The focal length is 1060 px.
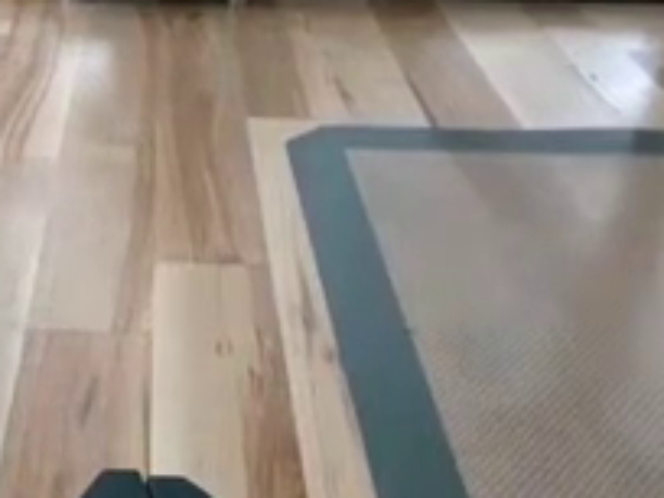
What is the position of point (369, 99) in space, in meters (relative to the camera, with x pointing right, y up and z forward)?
(0.016, 0.078, 0.589)

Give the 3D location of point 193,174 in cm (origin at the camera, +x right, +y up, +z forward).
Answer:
(-6.4, 3.4, 48.7)

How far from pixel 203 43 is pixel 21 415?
1.199 ft

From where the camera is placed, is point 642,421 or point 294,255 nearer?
point 642,421

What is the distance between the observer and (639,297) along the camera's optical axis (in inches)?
17.11

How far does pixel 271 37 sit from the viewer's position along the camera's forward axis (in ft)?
2.174

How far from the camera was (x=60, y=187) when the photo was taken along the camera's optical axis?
459 mm

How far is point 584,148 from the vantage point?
0.557 metres

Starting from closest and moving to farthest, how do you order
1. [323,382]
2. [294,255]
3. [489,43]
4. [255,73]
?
[323,382]
[294,255]
[255,73]
[489,43]

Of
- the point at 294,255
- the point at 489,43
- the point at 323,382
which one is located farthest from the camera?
the point at 489,43

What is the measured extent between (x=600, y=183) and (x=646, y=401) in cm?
16.8

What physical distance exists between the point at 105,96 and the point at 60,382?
0.257 meters

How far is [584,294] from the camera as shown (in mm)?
432

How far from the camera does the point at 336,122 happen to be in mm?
557

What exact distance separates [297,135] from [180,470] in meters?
0.256

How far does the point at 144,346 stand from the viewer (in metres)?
0.362

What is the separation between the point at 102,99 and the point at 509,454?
0.310 m

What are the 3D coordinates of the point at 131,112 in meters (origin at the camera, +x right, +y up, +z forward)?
(-0.103, 0.071, 0.541)

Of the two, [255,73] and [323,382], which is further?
[255,73]

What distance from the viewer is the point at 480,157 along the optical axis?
53.3 centimetres

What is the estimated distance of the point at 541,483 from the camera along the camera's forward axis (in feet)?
1.088

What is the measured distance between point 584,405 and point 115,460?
0.156 m
